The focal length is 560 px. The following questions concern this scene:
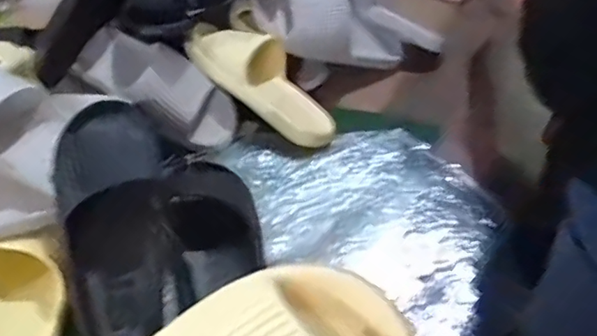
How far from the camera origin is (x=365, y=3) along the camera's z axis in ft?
2.99

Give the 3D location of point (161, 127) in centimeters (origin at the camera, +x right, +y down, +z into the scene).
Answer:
(-18.1, -5.4, 71.8)

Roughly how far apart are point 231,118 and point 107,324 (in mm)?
348

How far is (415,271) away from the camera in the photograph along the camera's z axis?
1.914ft

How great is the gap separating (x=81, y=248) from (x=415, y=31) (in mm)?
663

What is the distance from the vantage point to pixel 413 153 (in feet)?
2.38

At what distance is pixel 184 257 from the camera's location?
0.56 meters

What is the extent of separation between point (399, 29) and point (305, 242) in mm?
468

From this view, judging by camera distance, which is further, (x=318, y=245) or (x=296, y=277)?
(x=318, y=245)

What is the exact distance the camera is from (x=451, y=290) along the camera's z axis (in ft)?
1.84

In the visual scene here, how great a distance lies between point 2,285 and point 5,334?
18.7 cm

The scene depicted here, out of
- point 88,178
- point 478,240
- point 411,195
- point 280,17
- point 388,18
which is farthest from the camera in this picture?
point 388,18

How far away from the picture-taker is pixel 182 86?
0.72 m

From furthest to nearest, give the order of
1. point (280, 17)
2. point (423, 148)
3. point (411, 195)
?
point (280, 17)
point (423, 148)
point (411, 195)

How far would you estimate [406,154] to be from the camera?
719 millimetres

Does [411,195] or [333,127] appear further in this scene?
[333,127]

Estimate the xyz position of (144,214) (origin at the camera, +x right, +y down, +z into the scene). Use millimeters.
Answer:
(-152, 46, 532)

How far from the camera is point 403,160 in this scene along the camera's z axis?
27.98 inches

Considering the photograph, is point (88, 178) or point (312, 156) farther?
point (312, 156)

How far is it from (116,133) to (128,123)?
23mm

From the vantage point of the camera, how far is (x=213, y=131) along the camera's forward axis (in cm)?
74.7

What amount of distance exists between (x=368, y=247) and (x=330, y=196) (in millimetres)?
94

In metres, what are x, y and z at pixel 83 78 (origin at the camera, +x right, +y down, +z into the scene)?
(-0.290, -0.122, 0.719)
